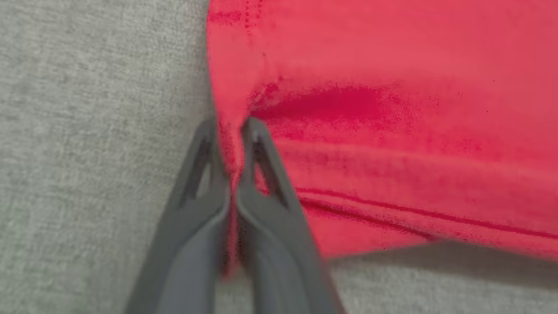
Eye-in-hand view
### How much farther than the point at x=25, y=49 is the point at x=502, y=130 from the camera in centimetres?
3.5

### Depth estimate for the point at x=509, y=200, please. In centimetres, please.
14.7

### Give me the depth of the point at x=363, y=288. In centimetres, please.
12.9

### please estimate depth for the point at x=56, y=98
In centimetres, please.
12.7

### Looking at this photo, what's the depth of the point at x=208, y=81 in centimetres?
14.6

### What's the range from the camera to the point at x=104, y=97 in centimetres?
13.2

